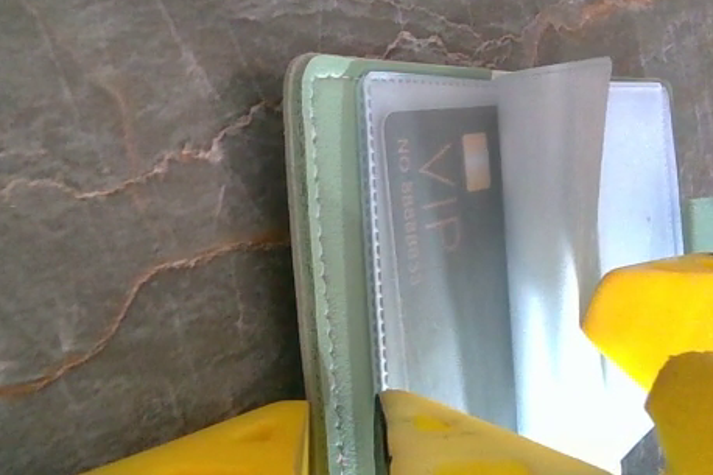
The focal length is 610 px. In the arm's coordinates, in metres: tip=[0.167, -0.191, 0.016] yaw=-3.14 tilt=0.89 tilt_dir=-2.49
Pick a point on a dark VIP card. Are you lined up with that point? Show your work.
Dark VIP card: pixel (446, 246)
Going straight down, the gripper lands at: (340, 425)
Offset right in the image ≈ 0.024 m
Offset up in the image ≈ 0.027 m
Image right, in the arm's axes = (cos(yaw), sin(yaw)) = (cos(-3.14), sin(-3.14)) = (-1.000, -0.002)
Image up, in the arm's axes = (-sin(yaw), cos(yaw)) = (0.002, -1.000)
Move = offset right * image right + offset up * image up = 0.024 * (-1.000, -0.002) + 0.027 * (0.002, -1.000) = (-0.024, -0.027) m
New position = tip + move = (0.167, -0.191) + (-0.024, -0.027) = (0.143, -0.218) m
Length of the move = sqrt((-0.024)^2 + (-0.027)^2) = 0.036 m
Lined up (within 0.02 m)? 0.036 >= 0.02, so no
